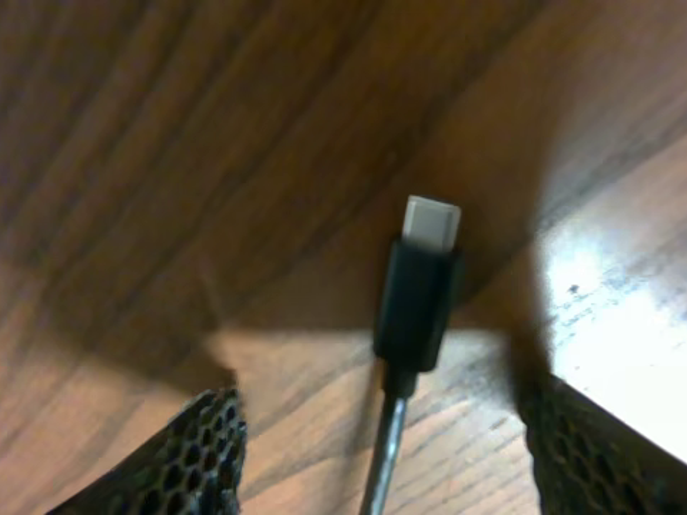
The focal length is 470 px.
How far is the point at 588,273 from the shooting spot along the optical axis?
0.261 ft

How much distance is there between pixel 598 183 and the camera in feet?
0.235

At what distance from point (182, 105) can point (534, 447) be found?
0.095m

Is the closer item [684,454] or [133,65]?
[133,65]

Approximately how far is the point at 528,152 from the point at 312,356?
5.5 centimetres

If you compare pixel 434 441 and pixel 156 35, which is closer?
pixel 156 35

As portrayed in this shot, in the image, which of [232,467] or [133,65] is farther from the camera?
[232,467]

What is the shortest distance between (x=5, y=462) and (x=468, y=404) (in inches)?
4.43

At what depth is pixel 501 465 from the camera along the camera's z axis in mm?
105

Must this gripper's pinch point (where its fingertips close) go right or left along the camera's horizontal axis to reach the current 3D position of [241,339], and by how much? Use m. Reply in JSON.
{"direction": "left", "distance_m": 0.025}

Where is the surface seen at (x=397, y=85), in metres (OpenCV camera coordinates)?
(0.008, -0.025, 0.067)

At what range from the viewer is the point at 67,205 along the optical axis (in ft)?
0.267

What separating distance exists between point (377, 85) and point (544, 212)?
3.4 centimetres

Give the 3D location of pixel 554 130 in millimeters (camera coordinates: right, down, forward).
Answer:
(32, -19, 68)

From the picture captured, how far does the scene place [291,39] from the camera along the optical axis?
6.6 cm

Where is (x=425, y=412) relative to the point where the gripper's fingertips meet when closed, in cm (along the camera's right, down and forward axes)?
(1.2, -0.1, 0.4)

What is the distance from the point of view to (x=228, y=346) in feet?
0.308

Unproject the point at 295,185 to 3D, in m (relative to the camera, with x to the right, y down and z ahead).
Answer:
(-0.008, -0.012, 0.076)

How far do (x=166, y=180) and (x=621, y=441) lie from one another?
0.261 ft

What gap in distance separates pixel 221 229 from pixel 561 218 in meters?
0.058

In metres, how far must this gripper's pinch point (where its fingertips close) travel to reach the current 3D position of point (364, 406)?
0.005

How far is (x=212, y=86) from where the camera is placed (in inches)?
2.74

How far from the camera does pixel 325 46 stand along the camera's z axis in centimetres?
6.6

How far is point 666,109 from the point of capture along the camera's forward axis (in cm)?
6.5

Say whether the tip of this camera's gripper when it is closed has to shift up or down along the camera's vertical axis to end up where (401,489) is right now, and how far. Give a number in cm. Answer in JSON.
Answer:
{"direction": "down", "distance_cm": 2.2}
